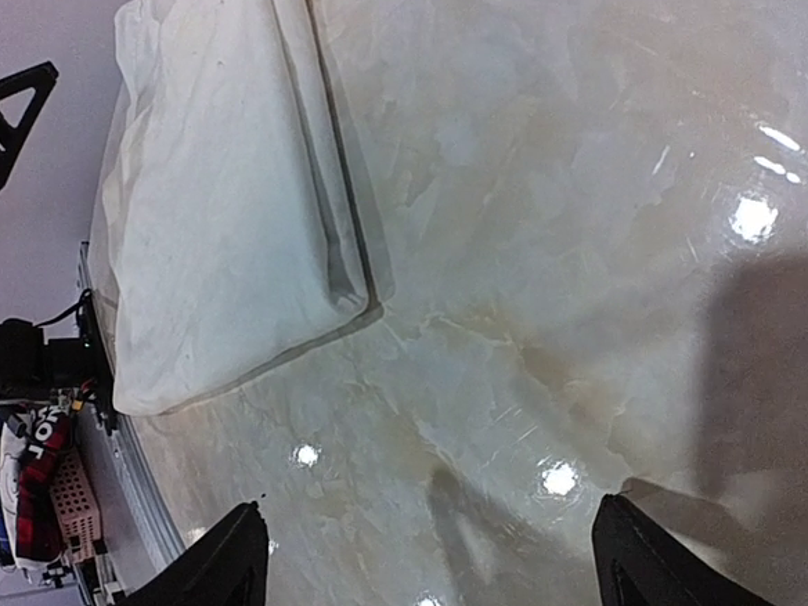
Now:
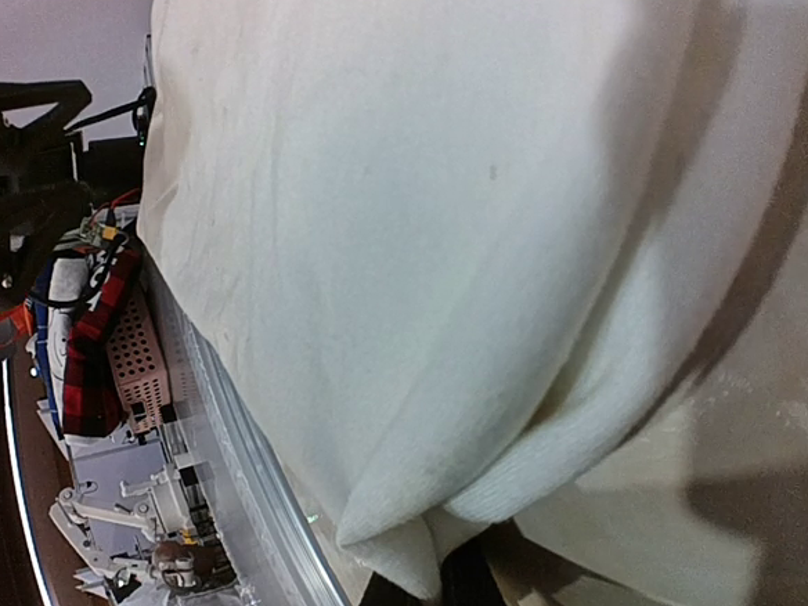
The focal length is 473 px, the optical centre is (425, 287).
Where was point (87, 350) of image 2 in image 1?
[36, 490]
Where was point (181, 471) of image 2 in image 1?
[114, 595]
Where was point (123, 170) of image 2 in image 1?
[74, 364]
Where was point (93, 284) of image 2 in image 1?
[38, 437]
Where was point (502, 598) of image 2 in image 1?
on the gripper
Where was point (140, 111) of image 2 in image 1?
[81, 310]
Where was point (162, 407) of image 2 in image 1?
[94, 541]
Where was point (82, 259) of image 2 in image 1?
[28, 415]
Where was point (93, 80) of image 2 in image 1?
[38, 273]
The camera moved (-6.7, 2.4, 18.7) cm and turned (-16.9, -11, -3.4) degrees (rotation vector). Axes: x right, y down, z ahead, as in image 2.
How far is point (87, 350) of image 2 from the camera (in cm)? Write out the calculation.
Same point in image 1: (36, 490)
Lens distortion: too large to triangulate
Depth ≈ 51.6 cm
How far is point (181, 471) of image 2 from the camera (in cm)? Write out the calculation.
Same point in image 1: (114, 595)
Lens distortion: too large to triangulate
Depth ≈ 63.1 cm
